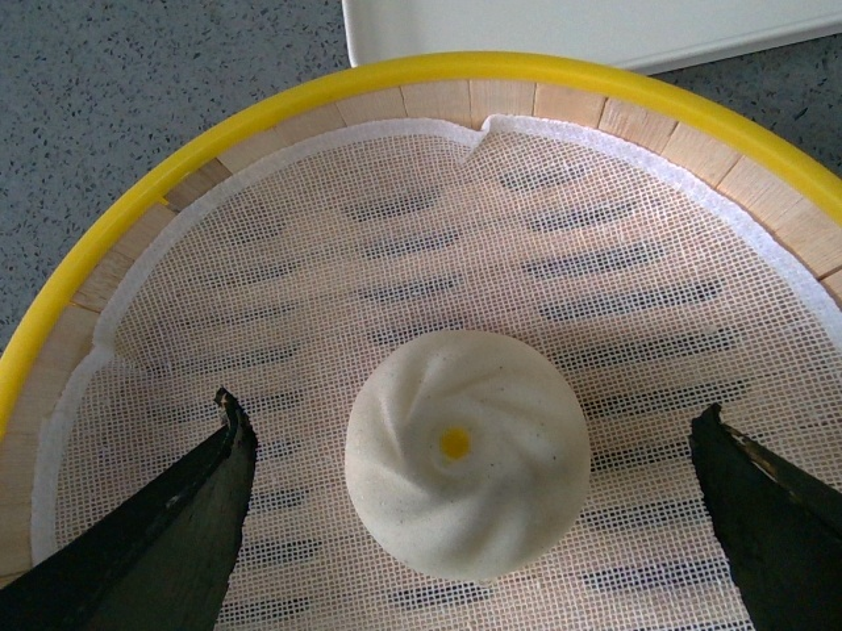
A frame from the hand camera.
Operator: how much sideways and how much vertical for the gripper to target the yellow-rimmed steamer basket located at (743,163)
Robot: right by 63 millimetres / up by 42 millimetres
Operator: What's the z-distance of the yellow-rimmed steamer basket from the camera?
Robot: 116 millimetres
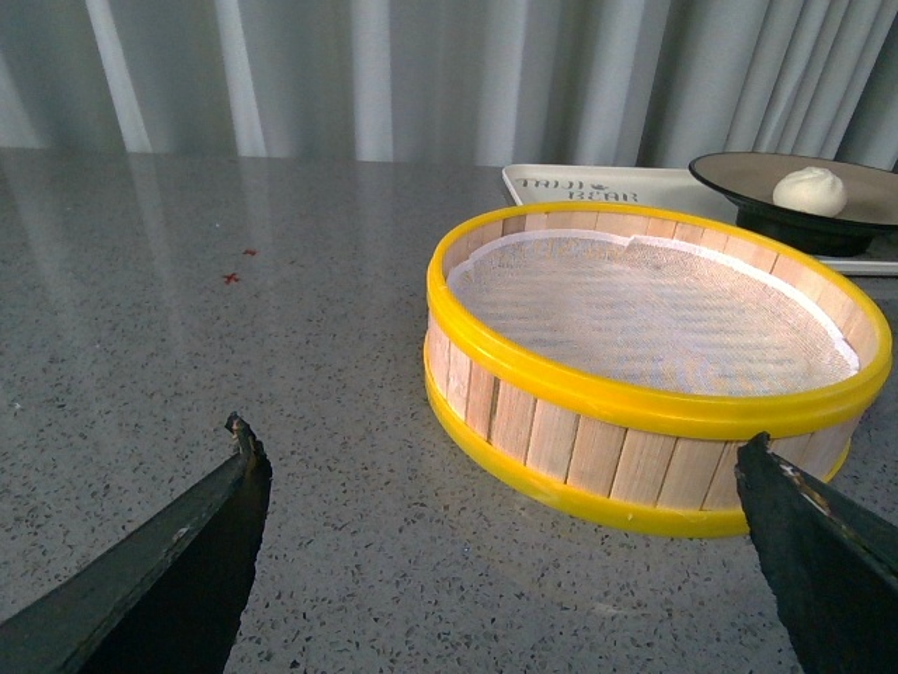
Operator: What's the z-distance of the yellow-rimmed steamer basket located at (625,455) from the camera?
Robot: 208 millimetres
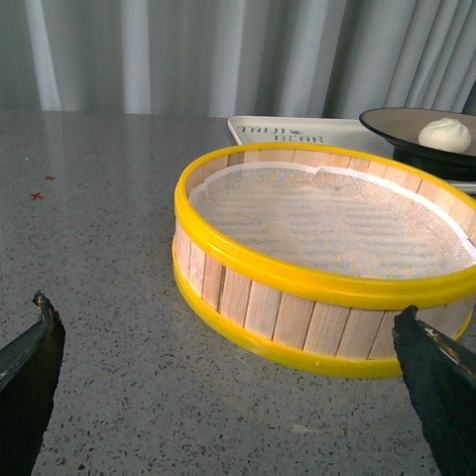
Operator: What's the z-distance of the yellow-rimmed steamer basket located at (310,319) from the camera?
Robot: 210 millimetres
